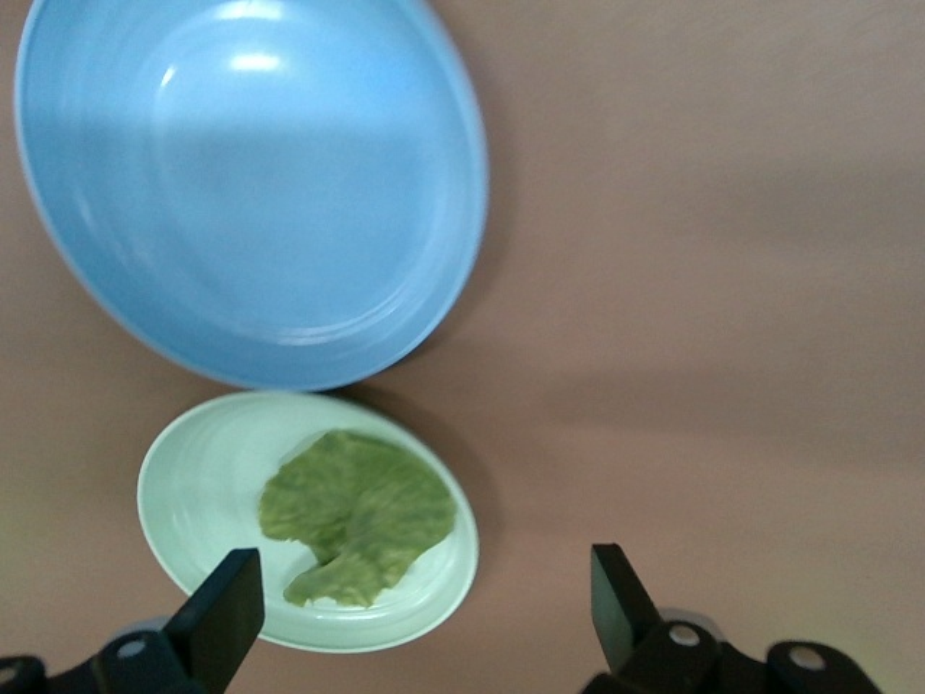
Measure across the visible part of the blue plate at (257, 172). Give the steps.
Physical size ~ 20.1 cm
Edge pixels: (33, 195), (486, 195)
Size in the image = 486 - 33 = 453 px
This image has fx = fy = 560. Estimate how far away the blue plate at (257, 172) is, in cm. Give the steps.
Distance = focal length * physical size / size in the image = 560 * 20.1 / 453 = 24.8 cm
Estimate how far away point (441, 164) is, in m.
0.24
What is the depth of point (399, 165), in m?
0.25
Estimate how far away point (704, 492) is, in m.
0.31
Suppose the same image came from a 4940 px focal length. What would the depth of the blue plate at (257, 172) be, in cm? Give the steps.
Distance = focal length * physical size / size in the image = 4940 * 20.1 / 453 = 219.2 cm
